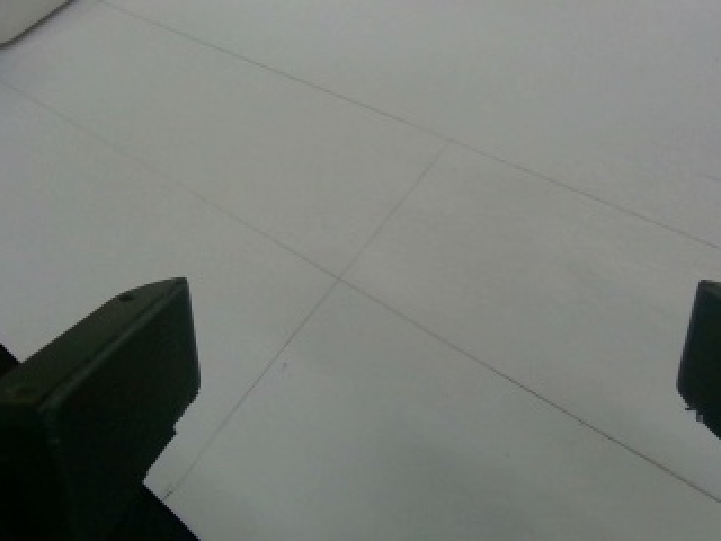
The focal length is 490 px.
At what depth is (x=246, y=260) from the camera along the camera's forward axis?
0.233 m

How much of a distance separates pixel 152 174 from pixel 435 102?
158 millimetres

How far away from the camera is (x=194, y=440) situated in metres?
0.196

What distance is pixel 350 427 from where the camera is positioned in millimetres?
186

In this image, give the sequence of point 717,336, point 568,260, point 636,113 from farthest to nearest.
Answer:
point 636,113
point 568,260
point 717,336

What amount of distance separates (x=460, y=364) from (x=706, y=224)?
0.121 m

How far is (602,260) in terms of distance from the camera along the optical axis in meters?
0.198

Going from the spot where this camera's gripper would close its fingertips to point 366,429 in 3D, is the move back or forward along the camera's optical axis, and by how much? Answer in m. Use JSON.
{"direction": "forward", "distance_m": 0.073}

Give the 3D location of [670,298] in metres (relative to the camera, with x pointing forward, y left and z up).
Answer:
(0.185, -0.122, -0.011)

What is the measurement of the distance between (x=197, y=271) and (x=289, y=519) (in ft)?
0.388

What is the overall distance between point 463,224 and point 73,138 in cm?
23.9

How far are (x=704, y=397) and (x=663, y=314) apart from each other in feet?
0.371

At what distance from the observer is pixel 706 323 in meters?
0.082

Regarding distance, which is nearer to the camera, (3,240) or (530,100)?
(530,100)

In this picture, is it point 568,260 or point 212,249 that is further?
point 212,249

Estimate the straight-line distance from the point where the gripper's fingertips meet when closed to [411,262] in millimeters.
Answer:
105

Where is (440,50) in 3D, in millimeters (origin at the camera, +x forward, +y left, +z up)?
(280, -47, 127)

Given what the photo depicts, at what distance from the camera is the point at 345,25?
30.6cm

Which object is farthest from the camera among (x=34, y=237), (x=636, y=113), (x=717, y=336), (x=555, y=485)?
(x=34, y=237)

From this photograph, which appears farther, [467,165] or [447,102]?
[447,102]

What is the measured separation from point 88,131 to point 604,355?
0.999ft

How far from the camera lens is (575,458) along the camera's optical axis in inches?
6.50

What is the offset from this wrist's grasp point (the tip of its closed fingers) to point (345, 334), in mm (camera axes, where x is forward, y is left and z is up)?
(94, 22, -20)

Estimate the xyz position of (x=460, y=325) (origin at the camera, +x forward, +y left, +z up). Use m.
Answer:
(0.197, -0.041, -0.022)

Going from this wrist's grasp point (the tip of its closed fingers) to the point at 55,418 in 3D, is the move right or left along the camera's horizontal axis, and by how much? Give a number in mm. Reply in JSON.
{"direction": "left", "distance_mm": 50}

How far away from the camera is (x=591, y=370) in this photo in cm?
17.8

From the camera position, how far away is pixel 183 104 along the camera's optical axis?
297 mm
